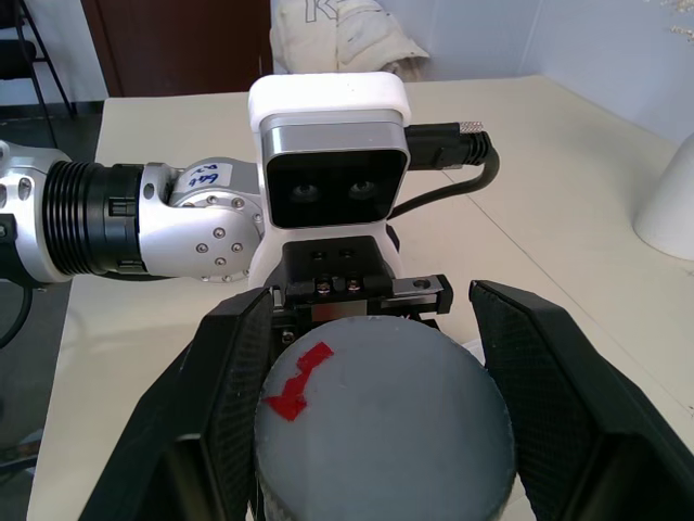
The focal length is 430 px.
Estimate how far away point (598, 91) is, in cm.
71.8
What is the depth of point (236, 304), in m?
0.086
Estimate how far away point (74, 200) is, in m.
0.185
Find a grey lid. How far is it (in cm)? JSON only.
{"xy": [401, 434], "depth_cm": 7.6}
